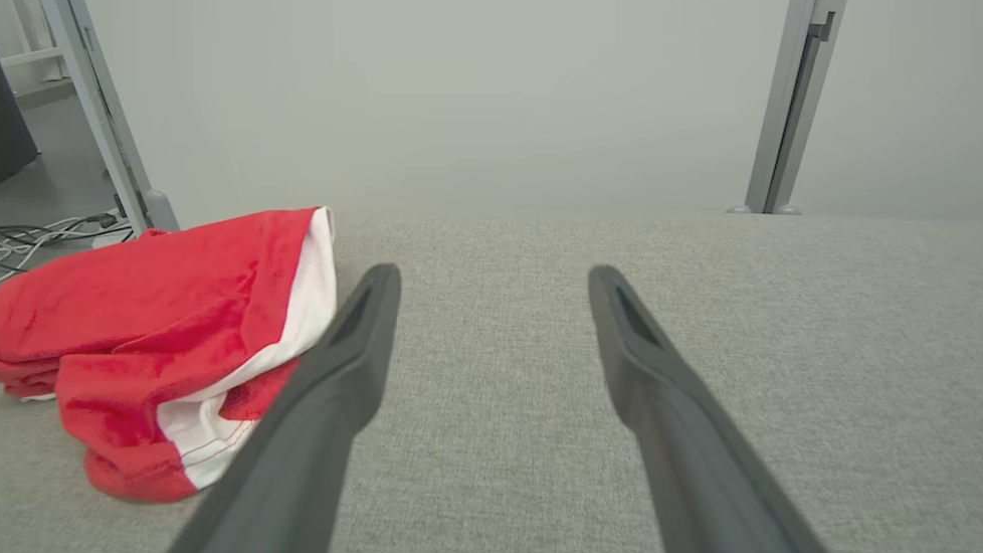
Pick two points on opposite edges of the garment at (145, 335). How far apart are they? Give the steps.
Actual size ~ 16.0 cm
Endpoints: (64, 426), (257, 213)
Apparent size = sqrt((257 - 64)**2 + (426 - 213)**2) = 287 px
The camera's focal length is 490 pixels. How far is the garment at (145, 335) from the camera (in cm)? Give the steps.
Distance = focal length * actual size / apparent size = 490 * 16.0 / 287 = 27.3 cm
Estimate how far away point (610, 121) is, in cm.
67.1
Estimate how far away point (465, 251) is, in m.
0.374
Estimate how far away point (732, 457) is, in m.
0.062
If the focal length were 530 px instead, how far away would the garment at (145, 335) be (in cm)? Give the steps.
Distance = focal length * actual size / apparent size = 530 * 16.0 / 287 = 29.5 cm
